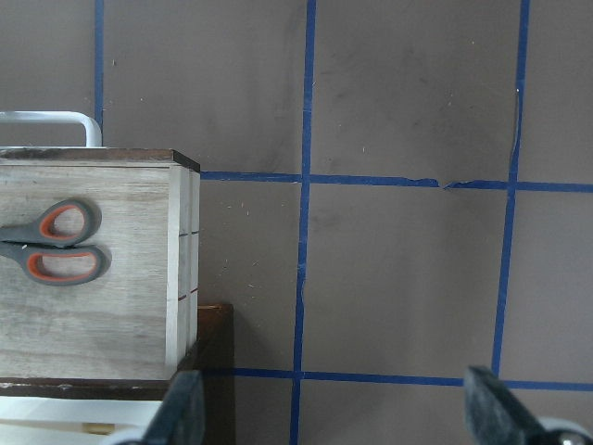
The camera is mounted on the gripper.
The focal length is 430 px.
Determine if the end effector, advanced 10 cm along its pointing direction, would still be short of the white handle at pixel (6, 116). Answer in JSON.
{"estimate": true}
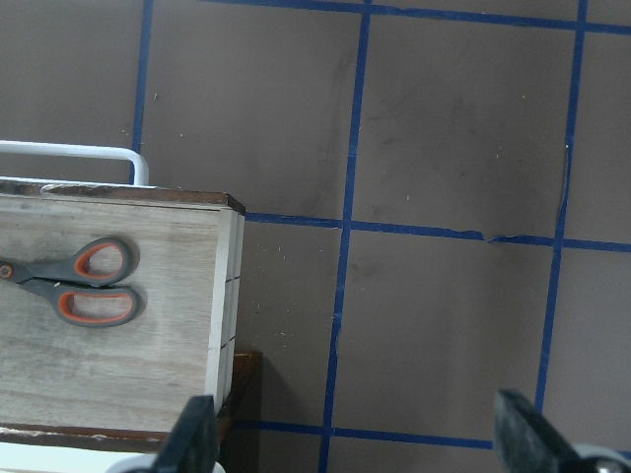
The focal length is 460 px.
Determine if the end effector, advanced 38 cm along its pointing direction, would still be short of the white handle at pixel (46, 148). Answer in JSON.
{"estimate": false}
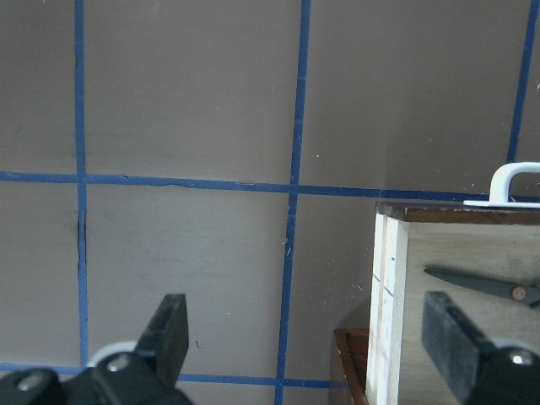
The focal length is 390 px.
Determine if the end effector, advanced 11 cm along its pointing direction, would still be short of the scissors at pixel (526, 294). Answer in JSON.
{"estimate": true}
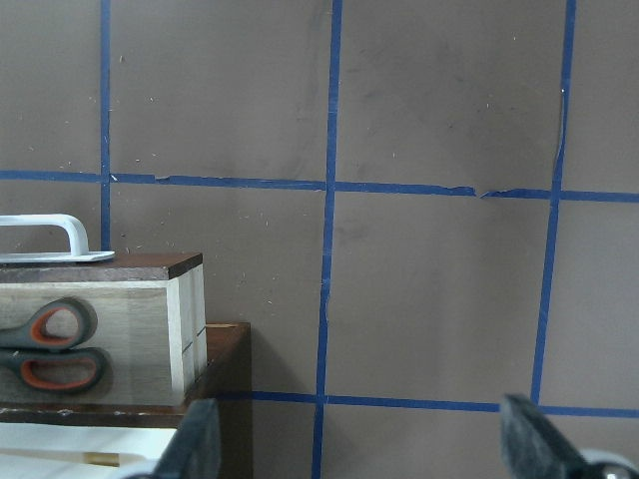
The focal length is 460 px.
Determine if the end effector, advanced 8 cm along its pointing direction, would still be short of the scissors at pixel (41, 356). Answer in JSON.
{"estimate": true}
